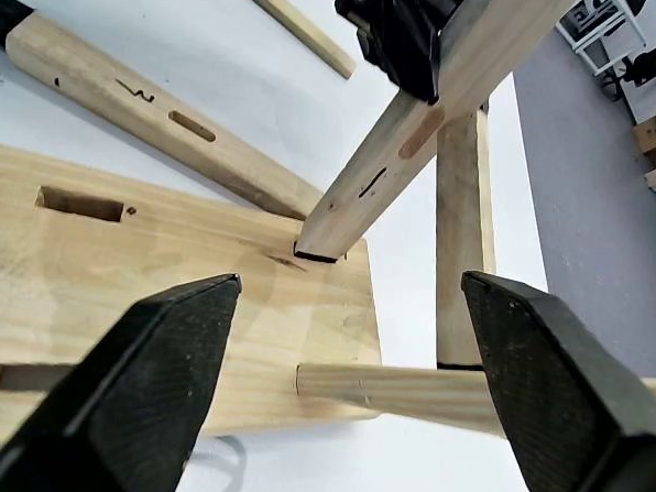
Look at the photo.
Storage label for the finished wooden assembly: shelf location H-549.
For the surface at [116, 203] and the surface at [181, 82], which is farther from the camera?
surface at [181, 82]
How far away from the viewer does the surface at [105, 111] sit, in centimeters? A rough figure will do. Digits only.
23
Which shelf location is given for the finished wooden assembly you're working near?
H-549
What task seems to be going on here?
Wooden parts seem to be being put together into a piece of furniture.
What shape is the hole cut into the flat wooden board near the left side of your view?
Rectangular
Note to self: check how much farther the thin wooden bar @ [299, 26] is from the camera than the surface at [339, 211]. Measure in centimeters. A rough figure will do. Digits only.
17
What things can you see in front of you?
Wooden board, wooden bars, black gripper fingers, white table
